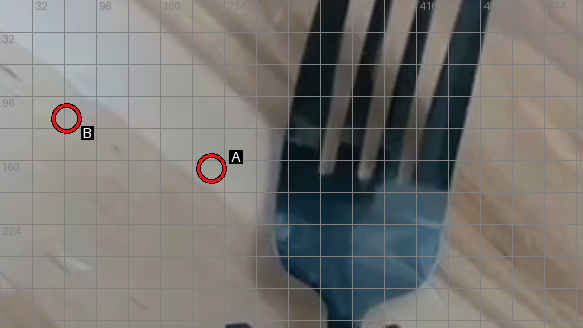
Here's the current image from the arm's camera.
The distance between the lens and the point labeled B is 11.0 centimetres.
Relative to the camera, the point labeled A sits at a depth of 11.1 centimetres.
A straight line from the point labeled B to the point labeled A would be 2.5 centimetres long.
